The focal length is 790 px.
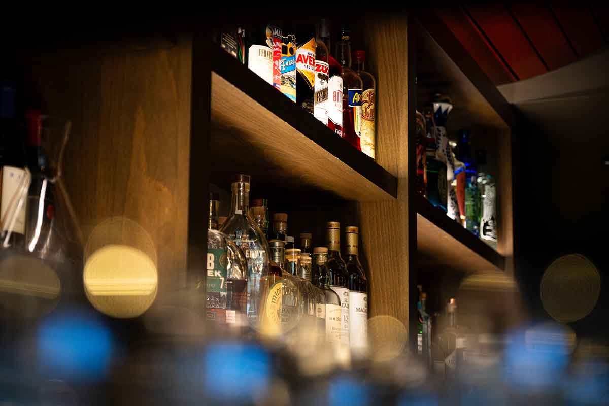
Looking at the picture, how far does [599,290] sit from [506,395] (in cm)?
57

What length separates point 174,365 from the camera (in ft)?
2.74

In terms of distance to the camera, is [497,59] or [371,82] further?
[497,59]

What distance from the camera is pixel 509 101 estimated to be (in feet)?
9.11

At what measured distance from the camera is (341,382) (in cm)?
144

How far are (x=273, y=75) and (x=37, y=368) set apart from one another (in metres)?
0.75

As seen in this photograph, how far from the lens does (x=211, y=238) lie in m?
1.20

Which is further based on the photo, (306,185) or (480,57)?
(480,57)

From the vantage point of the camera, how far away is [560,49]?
8.38ft

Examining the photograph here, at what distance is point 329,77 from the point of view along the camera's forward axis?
1589mm

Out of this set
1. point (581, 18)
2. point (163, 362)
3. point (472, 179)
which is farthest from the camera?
point (472, 179)

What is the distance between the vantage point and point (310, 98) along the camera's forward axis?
4.99 feet

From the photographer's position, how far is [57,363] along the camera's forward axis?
2.50 ft

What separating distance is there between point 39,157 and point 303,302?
648 millimetres

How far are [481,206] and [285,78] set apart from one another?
1.45 meters

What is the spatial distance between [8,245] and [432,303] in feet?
6.71

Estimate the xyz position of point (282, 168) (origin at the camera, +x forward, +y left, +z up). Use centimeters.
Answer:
(146, 4, 6)

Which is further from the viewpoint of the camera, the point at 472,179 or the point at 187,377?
the point at 472,179

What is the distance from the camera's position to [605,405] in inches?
105

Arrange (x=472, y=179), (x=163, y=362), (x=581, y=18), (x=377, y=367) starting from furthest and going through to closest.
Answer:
(x=472, y=179) → (x=581, y=18) → (x=377, y=367) → (x=163, y=362)

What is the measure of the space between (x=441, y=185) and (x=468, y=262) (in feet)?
1.03

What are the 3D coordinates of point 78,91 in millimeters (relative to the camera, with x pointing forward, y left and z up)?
(893, 255, 126)

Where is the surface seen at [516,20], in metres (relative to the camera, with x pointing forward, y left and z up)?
(2.29, -0.61, 0.53)
